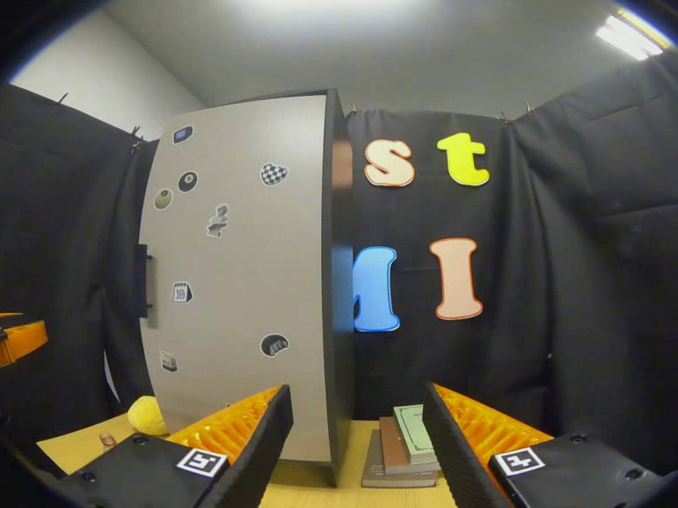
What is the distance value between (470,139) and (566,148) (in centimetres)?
28.4

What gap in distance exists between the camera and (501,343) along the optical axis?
1.894ft

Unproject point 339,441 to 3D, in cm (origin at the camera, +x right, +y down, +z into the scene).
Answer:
(-0.4, 31.7, 33.3)

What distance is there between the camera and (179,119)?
1.352 ft

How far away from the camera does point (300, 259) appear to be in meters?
0.365

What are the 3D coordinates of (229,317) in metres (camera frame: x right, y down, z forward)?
(-0.155, 0.099, 0.365)

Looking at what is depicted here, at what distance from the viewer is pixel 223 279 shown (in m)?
0.374

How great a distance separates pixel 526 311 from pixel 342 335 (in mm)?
478

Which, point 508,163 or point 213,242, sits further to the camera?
point 508,163

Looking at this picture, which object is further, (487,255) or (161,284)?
(487,255)

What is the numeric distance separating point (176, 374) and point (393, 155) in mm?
752

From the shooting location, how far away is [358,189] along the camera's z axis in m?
0.709

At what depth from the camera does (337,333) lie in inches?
14.79

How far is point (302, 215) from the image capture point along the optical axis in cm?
37.4

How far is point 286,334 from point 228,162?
0.307 metres

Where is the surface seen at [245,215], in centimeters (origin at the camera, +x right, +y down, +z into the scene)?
(-13.4, -6.3, 38.4)

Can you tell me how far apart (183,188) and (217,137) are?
11.1 cm

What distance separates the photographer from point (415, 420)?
0.452 m

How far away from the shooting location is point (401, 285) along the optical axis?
26.08 inches

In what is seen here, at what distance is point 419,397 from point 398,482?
1.051ft

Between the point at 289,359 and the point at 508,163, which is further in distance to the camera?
the point at 508,163
